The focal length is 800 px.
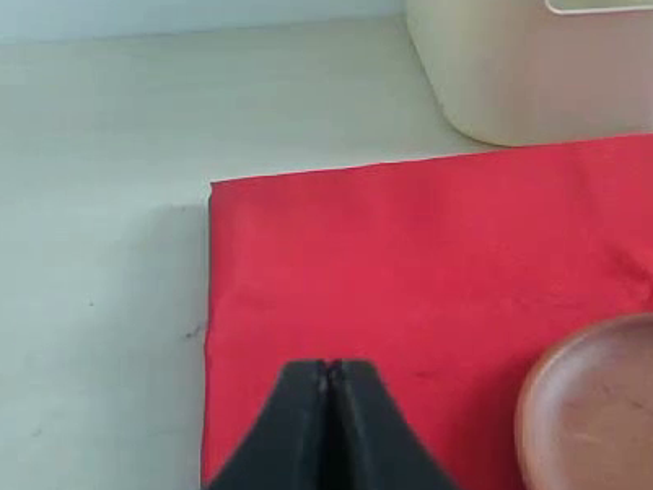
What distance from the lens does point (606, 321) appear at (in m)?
0.32

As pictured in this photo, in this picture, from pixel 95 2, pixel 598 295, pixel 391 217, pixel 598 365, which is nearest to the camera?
pixel 598 365

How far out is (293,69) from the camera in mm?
581

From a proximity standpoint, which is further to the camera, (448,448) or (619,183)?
(619,183)

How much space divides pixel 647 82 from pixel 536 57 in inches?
2.76

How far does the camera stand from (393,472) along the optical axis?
0.280ft

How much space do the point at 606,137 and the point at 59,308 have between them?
1.065ft

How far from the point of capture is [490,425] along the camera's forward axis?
0.31 meters

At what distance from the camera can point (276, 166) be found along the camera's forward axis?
476mm

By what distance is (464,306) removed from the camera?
35.7 centimetres

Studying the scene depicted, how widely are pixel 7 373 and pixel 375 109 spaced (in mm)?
286

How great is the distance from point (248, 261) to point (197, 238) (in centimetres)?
5.0

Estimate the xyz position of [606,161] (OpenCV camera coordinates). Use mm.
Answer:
(154, -46, 439)

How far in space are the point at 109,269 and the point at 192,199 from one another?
0.07 metres

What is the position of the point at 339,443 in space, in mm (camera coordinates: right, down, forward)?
(2, 23, 95)

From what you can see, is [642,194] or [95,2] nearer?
[642,194]

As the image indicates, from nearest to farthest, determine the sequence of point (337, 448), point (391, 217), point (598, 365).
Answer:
point (337, 448) < point (598, 365) < point (391, 217)

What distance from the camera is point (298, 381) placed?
107 mm

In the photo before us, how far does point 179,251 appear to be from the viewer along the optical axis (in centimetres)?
41.1

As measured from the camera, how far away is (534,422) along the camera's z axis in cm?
29.0

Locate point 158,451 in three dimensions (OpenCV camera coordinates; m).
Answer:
(-0.064, 0.079, 0.311)

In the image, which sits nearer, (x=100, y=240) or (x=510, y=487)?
(x=510, y=487)
